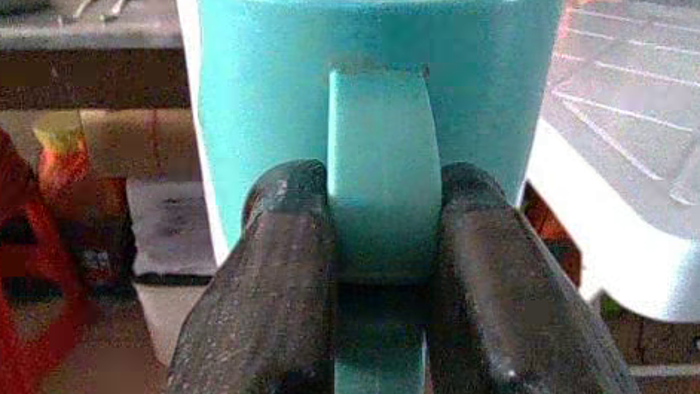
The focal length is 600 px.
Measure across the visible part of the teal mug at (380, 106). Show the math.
True span ~ 7.1 cm
Opposite edges: (195, 106), (538, 106)
Span in pixels = 538 - 195 = 343 px
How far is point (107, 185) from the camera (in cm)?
126.7
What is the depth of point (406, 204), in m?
0.078
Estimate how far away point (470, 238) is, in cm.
7.2
